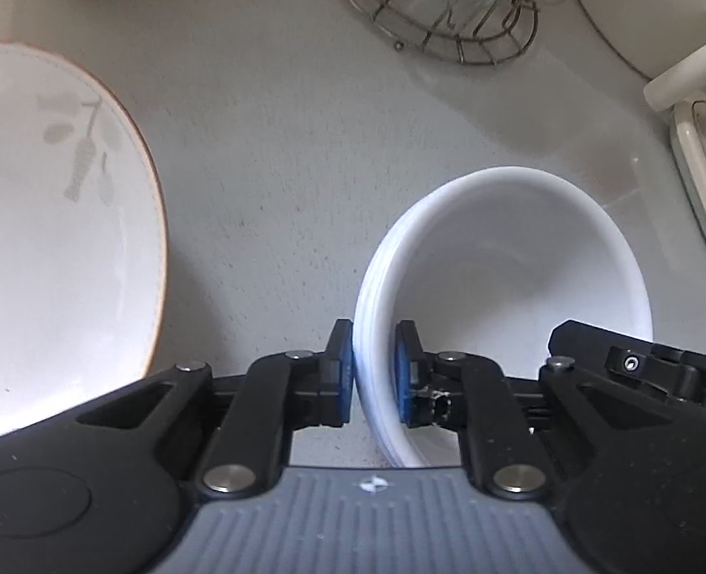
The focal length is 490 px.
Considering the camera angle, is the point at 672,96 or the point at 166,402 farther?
the point at 672,96

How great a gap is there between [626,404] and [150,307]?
144 millimetres

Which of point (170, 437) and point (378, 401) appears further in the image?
point (378, 401)

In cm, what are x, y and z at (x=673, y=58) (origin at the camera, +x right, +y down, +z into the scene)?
(26.6, -18.0, 31.0)

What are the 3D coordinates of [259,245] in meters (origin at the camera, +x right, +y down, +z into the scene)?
(-0.044, -0.019, 0.226)

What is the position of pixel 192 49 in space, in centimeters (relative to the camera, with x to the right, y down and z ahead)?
(-8.7, -12.3, 23.0)

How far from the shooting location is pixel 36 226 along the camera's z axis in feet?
0.60

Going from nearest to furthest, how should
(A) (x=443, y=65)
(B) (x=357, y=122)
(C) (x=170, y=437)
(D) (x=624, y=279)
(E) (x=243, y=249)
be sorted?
(C) (x=170, y=437) → (D) (x=624, y=279) → (E) (x=243, y=249) → (B) (x=357, y=122) → (A) (x=443, y=65)

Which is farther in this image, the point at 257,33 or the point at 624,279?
the point at 257,33

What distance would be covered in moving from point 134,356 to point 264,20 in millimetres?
196

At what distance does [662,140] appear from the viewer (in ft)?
1.12

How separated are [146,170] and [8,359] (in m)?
0.11

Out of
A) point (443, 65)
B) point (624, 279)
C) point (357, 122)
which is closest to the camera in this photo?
point (624, 279)

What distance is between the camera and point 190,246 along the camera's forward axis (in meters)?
0.21

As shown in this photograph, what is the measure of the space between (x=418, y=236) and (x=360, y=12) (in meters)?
0.20

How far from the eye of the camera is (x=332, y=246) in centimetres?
23.7

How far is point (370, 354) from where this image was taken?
13.1cm

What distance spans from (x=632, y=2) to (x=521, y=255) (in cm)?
28.3

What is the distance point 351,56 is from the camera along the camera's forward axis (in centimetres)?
26.0

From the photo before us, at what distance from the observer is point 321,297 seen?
0.23m

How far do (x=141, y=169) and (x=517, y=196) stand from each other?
0.444 feet

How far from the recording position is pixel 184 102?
225 millimetres

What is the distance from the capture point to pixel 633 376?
0.474 ft
